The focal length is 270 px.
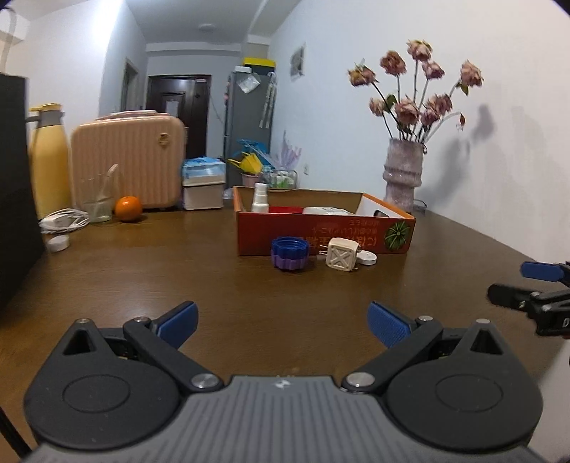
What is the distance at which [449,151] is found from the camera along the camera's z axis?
2.660 ft

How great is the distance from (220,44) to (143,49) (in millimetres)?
1374

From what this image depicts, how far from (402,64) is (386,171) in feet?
1.198

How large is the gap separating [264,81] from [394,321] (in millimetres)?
3393

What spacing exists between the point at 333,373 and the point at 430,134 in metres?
1.007

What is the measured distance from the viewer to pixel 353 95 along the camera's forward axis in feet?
4.684

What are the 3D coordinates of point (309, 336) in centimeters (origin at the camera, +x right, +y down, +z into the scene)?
(2.6, 10.0, 25.5)

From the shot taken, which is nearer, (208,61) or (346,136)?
(346,136)

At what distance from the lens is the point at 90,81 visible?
1835 mm

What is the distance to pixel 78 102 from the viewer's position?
1866 millimetres

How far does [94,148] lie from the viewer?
1.618 ft

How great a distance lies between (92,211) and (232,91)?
288.7 centimetres

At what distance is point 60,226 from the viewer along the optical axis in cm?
42.3

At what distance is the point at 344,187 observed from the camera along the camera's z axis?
5.284 ft

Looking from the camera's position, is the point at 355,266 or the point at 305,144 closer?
the point at 355,266

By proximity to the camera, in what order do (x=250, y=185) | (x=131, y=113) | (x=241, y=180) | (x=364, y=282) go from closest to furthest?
1. (x=364, y=282)
2. (x=131, y=113)
3. (x=250, y=185)
4. (x=241, y=180)

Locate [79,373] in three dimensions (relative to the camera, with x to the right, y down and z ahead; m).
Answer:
(-0.056, 0.037, 0.049)

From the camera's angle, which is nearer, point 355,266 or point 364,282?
point 364,282

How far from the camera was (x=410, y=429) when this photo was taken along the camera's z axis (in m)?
0.038

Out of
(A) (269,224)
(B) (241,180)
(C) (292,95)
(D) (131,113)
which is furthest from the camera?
(B) (241,180)

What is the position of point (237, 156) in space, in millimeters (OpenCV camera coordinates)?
(-543, -937, 2980)

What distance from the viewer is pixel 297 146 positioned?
2.331 m

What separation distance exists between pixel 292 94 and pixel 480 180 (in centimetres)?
216.6
